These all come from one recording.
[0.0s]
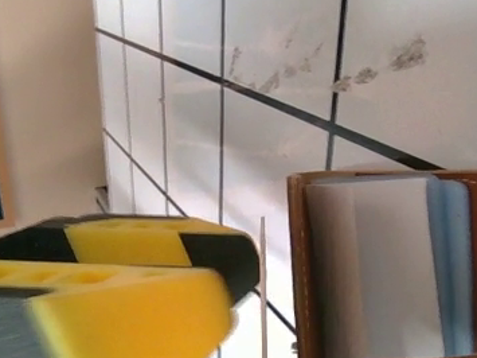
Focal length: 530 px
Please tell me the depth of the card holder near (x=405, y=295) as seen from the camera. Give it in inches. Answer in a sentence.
The card holder near (x=405, y=295) lies at roughly 5.7 inches from the camera.
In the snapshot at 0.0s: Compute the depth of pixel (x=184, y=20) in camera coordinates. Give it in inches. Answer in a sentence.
As far as I can tell, pixel (x=184, y=20) is 12.6 inches from the camera.
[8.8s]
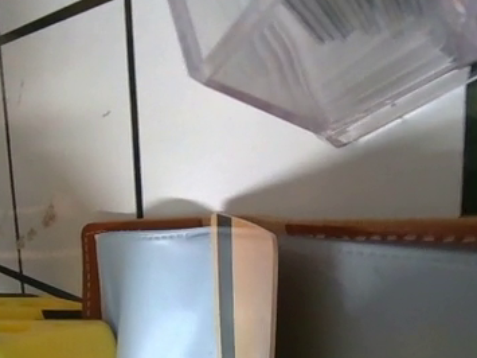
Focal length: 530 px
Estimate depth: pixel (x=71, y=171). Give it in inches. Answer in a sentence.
From where the picture was taken, pixel (x=71, y=171) is about 7.5 inches away.
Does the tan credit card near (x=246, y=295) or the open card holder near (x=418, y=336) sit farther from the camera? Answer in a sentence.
As for the tan credit card near (x=246, y=295) and the open card holder near (x=418, y=336), the farther away is the tan credit card.
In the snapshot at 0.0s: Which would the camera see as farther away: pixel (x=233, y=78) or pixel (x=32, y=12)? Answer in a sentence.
Comparing pixel (x=32, y=12) and pixel (x=233, y=78), the more distant object is pixel (x=32, y=12).
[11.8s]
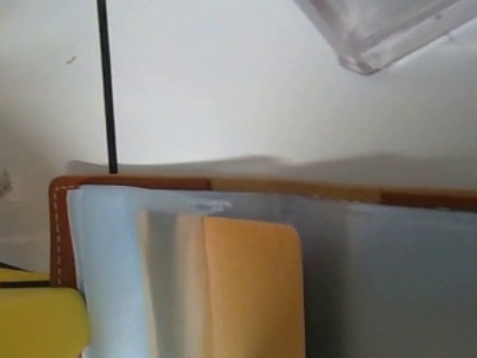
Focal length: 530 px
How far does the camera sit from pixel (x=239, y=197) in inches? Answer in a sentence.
The z-distance from the camera to pixel (x=239, y=197) is 4.2 inches.
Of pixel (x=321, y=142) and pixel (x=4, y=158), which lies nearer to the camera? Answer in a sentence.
Between pixel (x=321, y=142) and pixel (x=4, y=158), the one more in the foreground is pixel (x=321, y=142).
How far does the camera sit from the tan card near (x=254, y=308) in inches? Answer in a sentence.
From where the picture was taken, the tan card near (x=254, y=308) is about 3.7 inches away.
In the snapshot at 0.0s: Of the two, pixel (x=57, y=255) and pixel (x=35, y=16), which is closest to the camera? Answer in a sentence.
Between pixel (x=57, y=255) and pixel (x=35, y=16), the one that comes first in depth is pixel (x=57, y=255).
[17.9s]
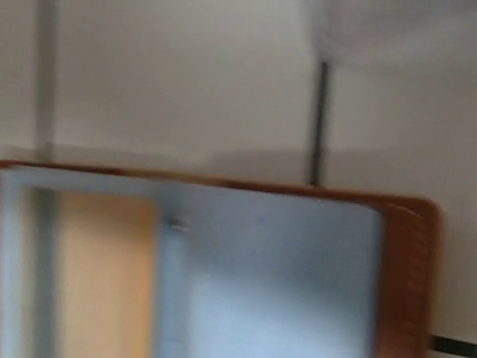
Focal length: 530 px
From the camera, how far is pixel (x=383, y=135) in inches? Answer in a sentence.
Pixel (x=383, y=135) appears at a camera distance of 5.4 inches.
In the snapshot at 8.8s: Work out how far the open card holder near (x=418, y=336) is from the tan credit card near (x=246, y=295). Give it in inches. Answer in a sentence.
Taking depth into account, the open card holder near (x=418, y=336) and the tan credit card near (x=246, y=295) are 1.6 inches apart.
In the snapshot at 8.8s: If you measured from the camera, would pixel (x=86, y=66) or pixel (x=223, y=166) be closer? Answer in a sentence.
Depth-wise, of pixel (x=86, y=66) and pixel (x=223, y=166), the nearer is pixel (x=223, y=166).
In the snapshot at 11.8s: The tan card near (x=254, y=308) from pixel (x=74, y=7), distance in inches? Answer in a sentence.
The tan card near (x=254, y=308) and pixel (x=74, y=7) are 3.8 inches apart.
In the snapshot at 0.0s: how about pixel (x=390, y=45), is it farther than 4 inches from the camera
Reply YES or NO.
YES
